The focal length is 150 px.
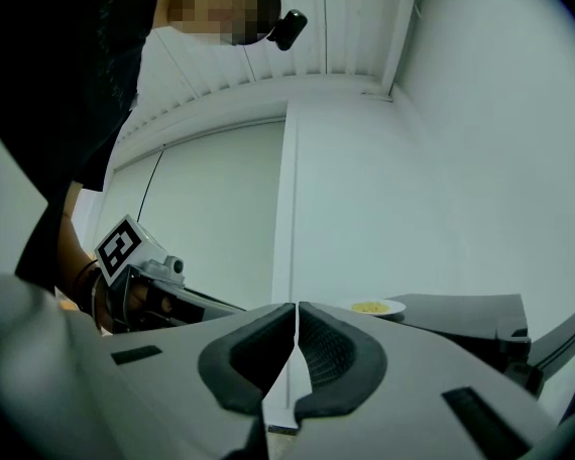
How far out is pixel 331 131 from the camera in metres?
1.11

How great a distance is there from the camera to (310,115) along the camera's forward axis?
1.23 metres

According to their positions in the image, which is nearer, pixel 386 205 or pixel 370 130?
pixel 386 205

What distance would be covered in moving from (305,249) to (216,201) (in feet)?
2.91

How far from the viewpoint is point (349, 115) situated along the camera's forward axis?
1158mm

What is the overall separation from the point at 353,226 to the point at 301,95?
5.189ft

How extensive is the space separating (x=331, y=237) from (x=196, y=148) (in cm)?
185.8

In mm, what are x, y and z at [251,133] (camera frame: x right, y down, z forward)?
(-406, -1051, 1496)

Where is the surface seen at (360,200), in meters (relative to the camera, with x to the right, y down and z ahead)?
(0.438, -0.181, 0.845)

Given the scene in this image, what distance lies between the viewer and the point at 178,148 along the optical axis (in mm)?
1666

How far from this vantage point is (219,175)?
1.34 meters

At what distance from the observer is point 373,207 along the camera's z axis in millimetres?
810

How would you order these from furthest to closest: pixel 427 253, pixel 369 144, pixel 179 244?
1. pixel 179 244
2. pixel 369 144
3. pixel 427 253

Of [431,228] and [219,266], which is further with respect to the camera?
[219,266]

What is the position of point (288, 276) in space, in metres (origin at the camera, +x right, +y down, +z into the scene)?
(0.001, 0.245, 0.776)

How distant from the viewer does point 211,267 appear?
1.03 m

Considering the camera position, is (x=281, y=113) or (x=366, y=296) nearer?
(x=366, y=296)

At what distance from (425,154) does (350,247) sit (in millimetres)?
898

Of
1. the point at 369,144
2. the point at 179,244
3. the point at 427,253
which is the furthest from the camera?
the point at 179,244

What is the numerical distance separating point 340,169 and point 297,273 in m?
0.73

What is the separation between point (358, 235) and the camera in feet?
2.54

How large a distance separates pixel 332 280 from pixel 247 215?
2.460 feet

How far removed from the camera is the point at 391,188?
0.83 metres
